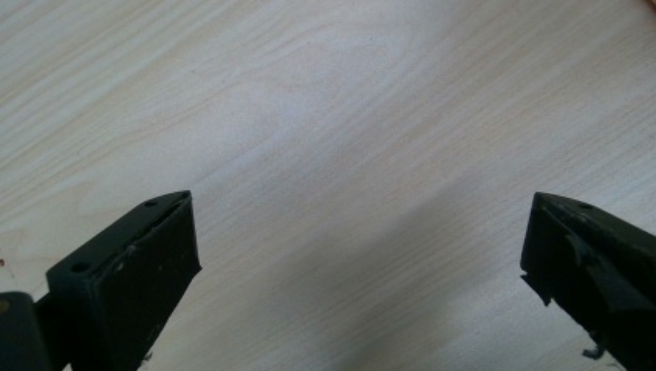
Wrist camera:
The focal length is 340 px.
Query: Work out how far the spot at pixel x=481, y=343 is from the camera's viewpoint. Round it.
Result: About 12 cm.
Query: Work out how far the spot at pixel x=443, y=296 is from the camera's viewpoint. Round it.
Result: About 13 cm.
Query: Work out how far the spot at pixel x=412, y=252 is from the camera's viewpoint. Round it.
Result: About 13 cm.
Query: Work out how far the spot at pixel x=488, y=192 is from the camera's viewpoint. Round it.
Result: About 13 cm.
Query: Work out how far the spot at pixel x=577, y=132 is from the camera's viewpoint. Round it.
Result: About 12 cm.
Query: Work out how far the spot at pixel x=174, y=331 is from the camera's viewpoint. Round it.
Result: About 14 cm.
